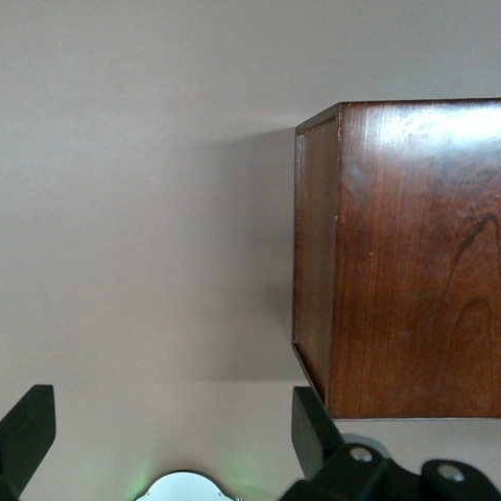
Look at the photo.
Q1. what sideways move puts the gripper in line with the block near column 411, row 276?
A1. 0.233 meters right to line up with the block near column 411, row 276.

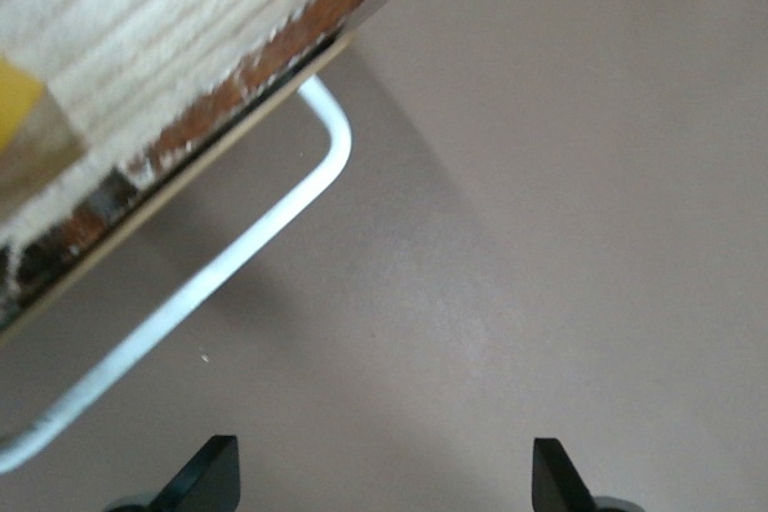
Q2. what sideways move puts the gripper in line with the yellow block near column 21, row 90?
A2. 0.118 meters left to line up with the yellow block near column 21, row 90.

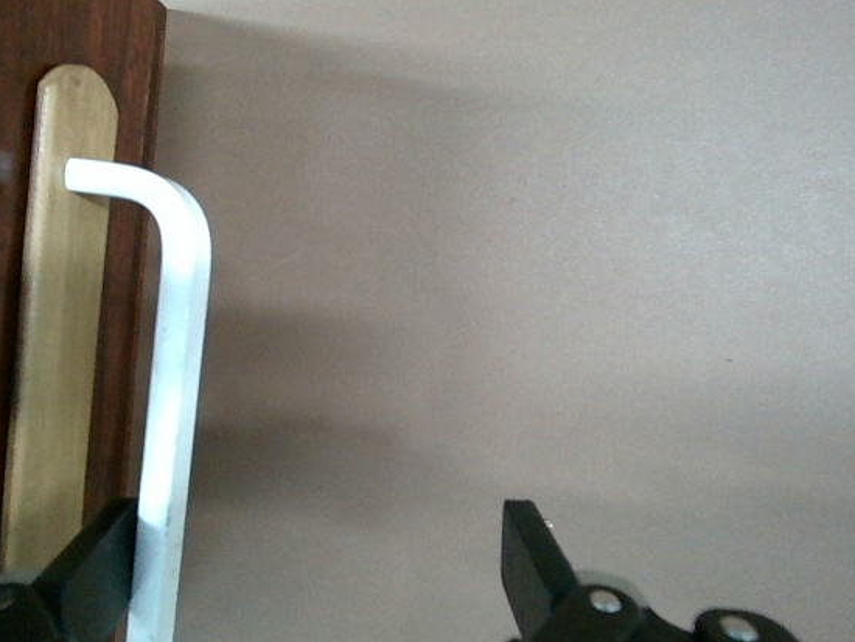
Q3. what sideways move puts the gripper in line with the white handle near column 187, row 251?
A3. 0.028 meters left to line up with the white handle near column 187, row 251.

